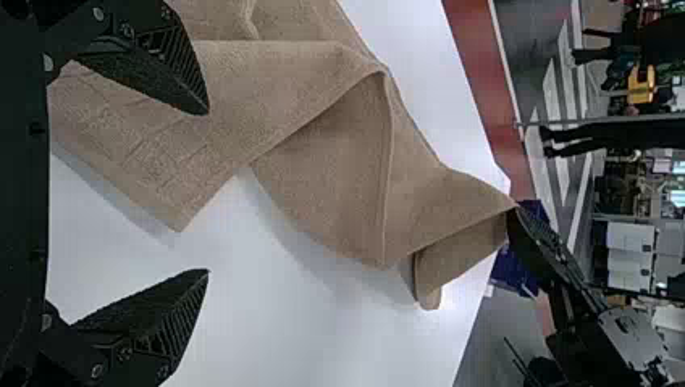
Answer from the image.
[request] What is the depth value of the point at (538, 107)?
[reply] The camera is 3.87 meters from the point at (538, 107).
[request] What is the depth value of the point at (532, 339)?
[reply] The camera is 4.27 meters from the point at (532, 339).
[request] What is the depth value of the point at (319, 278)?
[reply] The camera is 0.36 meters from the point at (319, 278).
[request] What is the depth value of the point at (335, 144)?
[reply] The camera is 0.32 meters from the point at (335, 144).
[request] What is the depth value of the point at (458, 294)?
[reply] The camera is 0.61 meters from the point at (458, 294).
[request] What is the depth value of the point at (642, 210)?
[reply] The camera is 6.86 meters from the point at (642, 210).
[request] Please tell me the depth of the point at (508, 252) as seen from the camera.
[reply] The camera is 2.06 meters from the point at (508, 252).
